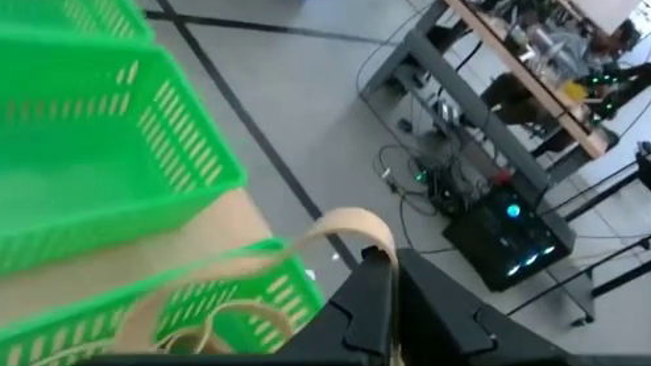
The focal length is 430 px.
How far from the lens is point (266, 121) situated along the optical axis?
6.494 feet

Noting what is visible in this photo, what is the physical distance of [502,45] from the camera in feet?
6.958

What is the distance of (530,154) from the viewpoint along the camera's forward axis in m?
2.128

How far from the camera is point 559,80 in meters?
2.244

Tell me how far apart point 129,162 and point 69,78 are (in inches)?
2.32

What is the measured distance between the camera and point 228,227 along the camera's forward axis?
11.66 inches

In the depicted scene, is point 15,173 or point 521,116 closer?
point 15,173

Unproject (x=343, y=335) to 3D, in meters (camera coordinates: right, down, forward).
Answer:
(0.003, 0.023, 0.063)

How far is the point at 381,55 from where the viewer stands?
323.8cm

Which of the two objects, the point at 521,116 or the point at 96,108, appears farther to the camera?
the point at 521,116

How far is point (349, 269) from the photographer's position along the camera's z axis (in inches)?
66.38

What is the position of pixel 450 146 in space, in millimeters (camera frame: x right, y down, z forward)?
(780, -226, 2637)

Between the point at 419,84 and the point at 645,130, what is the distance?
8.098ft

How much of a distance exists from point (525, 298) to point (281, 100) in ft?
5.501

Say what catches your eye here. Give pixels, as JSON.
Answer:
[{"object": "tan rubber band", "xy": [347, 220]}]

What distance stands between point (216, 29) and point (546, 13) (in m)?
1.842

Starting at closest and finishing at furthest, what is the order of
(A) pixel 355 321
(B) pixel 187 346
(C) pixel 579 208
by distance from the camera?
(A) pixel 355 321, (B) pixel 187 346, (C) pixel 579 208

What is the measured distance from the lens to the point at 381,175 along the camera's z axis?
2.232 m
